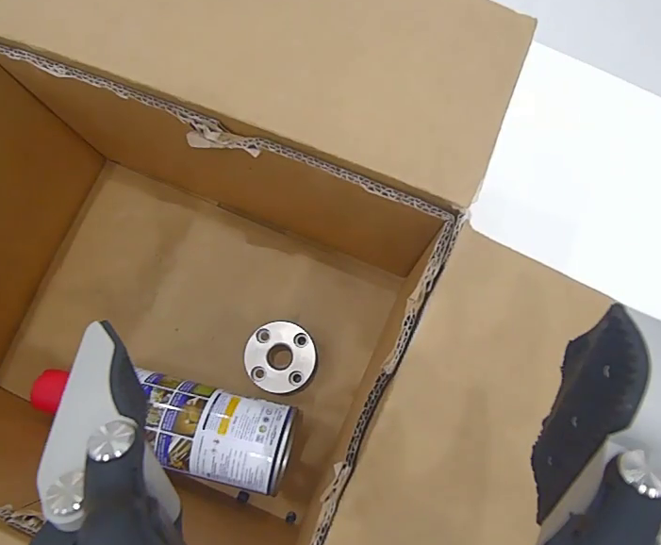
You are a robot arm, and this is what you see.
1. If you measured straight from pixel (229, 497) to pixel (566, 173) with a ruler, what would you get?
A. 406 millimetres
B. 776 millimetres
A
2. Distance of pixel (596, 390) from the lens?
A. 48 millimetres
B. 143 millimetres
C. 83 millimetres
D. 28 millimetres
C
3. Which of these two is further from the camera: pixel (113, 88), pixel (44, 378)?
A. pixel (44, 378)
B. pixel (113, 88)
A
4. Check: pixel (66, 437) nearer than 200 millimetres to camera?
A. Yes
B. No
A
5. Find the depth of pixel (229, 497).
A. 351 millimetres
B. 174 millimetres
A
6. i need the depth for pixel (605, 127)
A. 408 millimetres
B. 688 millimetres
A
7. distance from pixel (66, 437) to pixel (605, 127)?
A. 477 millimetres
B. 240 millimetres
A
